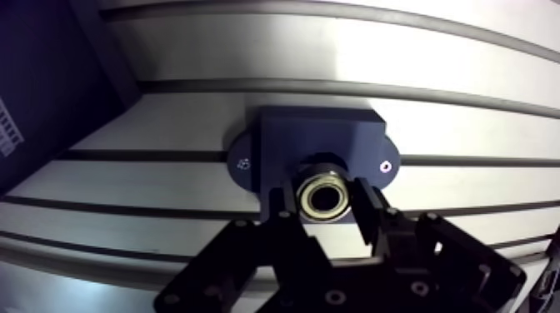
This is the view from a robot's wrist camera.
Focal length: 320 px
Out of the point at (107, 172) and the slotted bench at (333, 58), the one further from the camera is the point at (107, 172).
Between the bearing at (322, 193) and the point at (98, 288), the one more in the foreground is the bearing at (322, 193).
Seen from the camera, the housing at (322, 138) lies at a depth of 185 mm.
